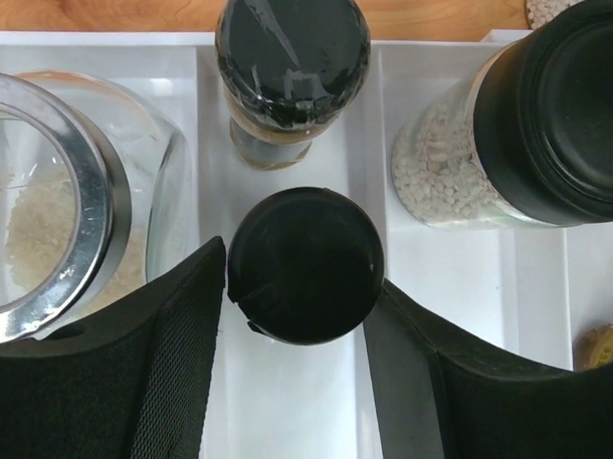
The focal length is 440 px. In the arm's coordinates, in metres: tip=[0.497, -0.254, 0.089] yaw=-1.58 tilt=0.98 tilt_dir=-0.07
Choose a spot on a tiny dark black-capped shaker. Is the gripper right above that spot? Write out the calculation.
Tiny dark black-capped shaker: at (305, 258)
Going straight down, the gripper lands at: (292, 276)
Gap right in the image ~ 0.001 m
Gap up in the image ~ 0.006 m
Image right, in the arm's axes = (cos(yaw), sin(yaw)) = (cos(-1.58), sin(-1.58)) = (-0.009, -1.000)
Image up, in the arm's axes = (-sin(yaw), cos(yaw)) = (1.000, -0.009)
Move = gap right * image right + gap up * image up = 0.001 * (-0.009, -1.000) + 0.006 * (1.000, -0.009) = (0.006, -0.001) m
New position = tip + move = (0.497, -0.254) + (0.006, -0.001) = (0.503, -0.255) m
Distance to move = sqrt(0.006**2 + (-0.001)**2) = 0.006 m
Lined up (within 0.02 m)? 0.006 < 0.02, so yes
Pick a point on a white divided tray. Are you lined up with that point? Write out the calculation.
White divided tray: at (527, 285)
Going straight down, the gripper lands at: (292, 276)
Gap right in the image ~ 0.123 m
Gap up in the image ~ -0.004 m
Image right, in the arm's axes = (cos(yaw), sin(yaw)) = (cos(-1.58), sin(-1.58)) = (-0.009, -1.000)
Image up, in the arm's axes = (-sin(yaw), cos(yaw)) = (1.000, -0.009)
Move = gap right * image right + gap up * image up = 0.123 * (-0.009, -1.000) + (-0.004) * (1.000, -0.009) = (-0.005, -0.123) m
New position = tip + move = (0.497, -0.254) + (-0.005, -0.123) = (0.492, -0.377) m
Distance to move = sqrt((-0.005)**2 + (-0.123)**2) = 0.123 m
Lined up (within 0.02 m)? 0.123 >= 0.02, so no
